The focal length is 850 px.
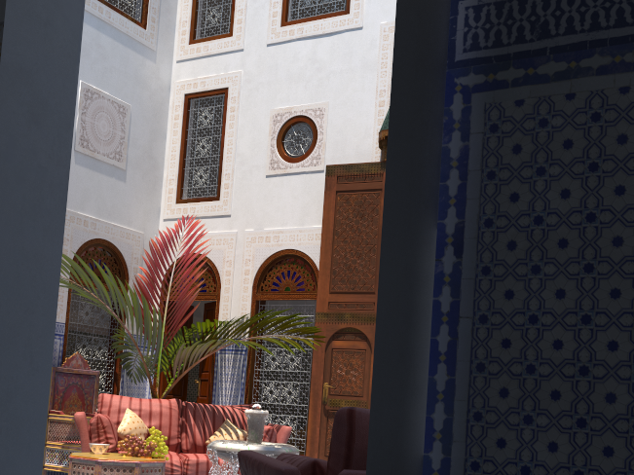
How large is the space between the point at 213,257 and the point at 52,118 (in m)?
5.80

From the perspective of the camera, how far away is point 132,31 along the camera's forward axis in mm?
7415

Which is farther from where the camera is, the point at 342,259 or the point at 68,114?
the point at 342,259

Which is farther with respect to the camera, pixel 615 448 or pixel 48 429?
pixel 48 429

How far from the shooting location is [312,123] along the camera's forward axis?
6935 millimetres

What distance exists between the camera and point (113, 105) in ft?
23.5

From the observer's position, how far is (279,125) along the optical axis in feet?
23.2

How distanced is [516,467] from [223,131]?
21.7ft

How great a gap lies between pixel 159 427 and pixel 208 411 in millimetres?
355

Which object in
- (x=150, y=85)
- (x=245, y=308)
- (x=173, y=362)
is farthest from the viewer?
(x=150, y=85)

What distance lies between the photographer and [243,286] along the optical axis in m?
6.94

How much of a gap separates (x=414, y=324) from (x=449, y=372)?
0.08 metres

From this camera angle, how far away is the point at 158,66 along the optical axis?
7671 mm

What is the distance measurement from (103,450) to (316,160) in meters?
2.95

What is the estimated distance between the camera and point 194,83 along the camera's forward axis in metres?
7.66

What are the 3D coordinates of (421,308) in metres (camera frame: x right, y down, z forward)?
(0.12, 0.08, 1.01)

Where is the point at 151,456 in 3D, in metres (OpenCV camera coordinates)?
(-0.98, 1.28, 4.93)

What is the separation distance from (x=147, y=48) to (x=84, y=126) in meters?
1.08

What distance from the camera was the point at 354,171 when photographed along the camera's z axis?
6.52 metres

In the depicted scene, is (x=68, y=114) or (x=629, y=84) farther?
(x=68, y=114)

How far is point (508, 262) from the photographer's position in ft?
3.28

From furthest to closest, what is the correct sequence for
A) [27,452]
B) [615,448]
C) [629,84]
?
[27,452], [629,84], [615,448]

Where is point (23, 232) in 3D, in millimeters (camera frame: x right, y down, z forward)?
(-446, -6, 1326)
